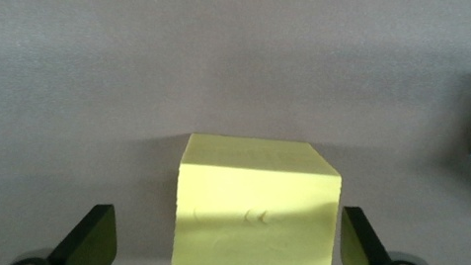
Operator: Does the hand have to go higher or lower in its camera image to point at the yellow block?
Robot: Up.
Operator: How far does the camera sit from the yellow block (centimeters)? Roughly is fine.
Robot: 14 centimetres.
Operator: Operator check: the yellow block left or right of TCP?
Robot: Right.
